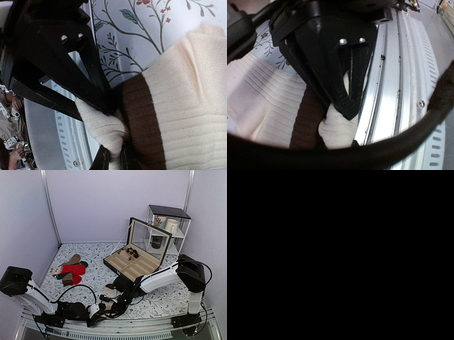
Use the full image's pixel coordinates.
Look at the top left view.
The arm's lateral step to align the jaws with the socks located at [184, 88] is 38 millimetres right.
